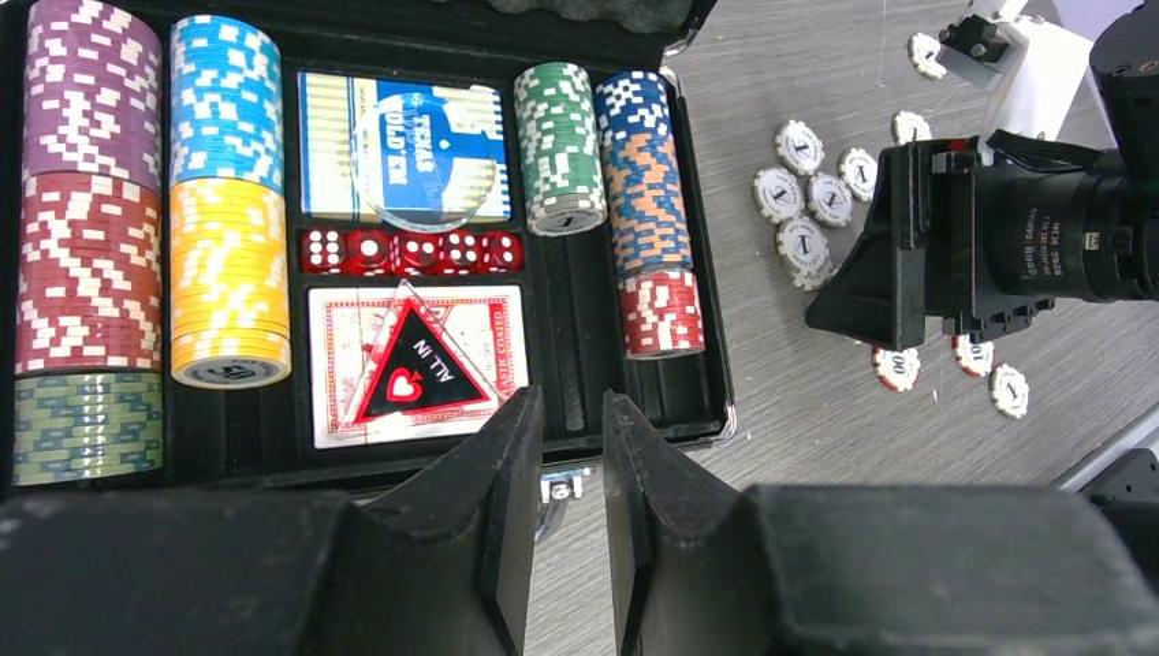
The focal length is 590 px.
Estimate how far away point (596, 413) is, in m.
0.283
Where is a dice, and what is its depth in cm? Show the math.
Position in the image: (324, 245)
Edges: (301, 252), (346, 252)
Span in the image = 346 − 301 = 45 px
Real span ≈ 1.8 cm
Distance from the camera = focal length × real span / span in the image = 590 × 1.8 / 45 = 23.6 cm
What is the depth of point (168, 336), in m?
0.219
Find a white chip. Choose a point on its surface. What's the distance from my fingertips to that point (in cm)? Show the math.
Where the fingertips would meet: at (566, 402), depth ≈ 14.9 cm
White chip: at (778, 194), depth ≈ 37.8 cm
Forward = object depth − fingertip depth = 37.8 − 14.9 = 22.9 cm
Right of the fingertips ≈ 13.1 cm
Down from the fingertips ≈ -10.5 cm
Straight-line distance = √(forward² + right² + down²) = √(22.9² + 13.1² + (-10.5)²) = 28.4 cm
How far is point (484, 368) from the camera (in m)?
0.263
